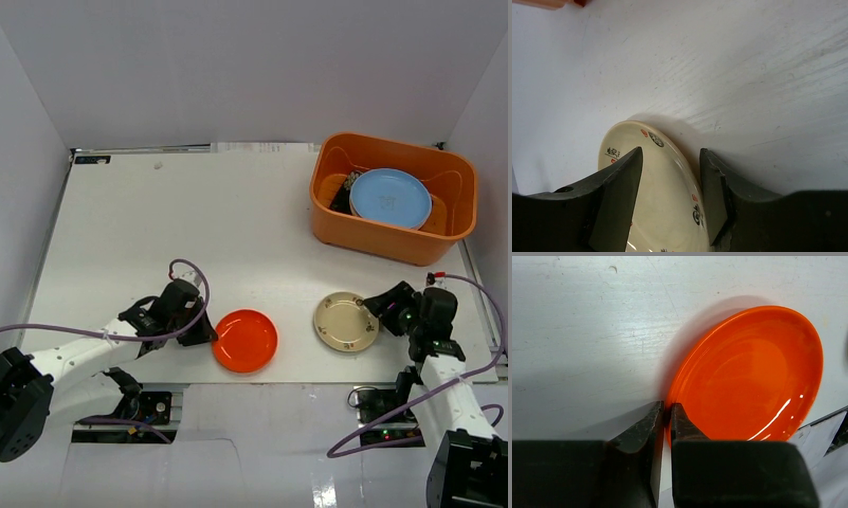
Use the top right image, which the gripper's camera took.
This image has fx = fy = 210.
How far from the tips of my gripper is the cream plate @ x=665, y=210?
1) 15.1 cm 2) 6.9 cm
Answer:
2) 6.9 cm
